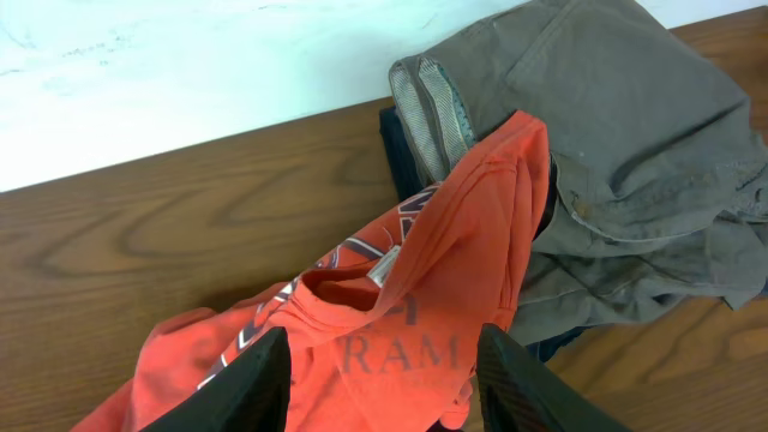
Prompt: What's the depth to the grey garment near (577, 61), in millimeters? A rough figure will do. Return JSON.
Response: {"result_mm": 311}

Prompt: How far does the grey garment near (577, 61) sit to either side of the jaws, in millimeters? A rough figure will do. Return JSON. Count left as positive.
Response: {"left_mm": -157}

